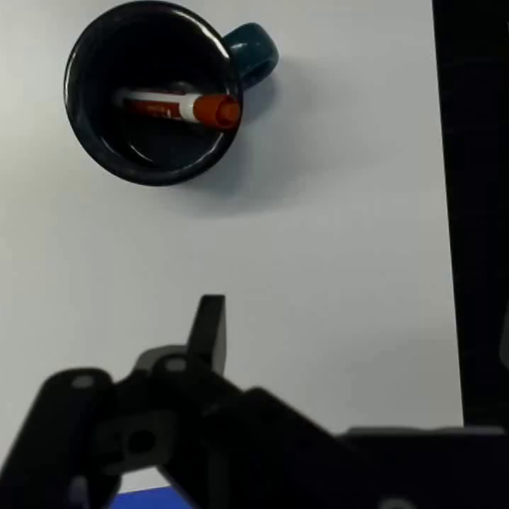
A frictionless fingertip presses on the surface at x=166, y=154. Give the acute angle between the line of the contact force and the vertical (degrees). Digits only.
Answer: 6
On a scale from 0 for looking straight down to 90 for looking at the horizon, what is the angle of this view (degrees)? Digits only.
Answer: 8
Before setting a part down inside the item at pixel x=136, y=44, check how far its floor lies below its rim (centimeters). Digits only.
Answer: 8.6
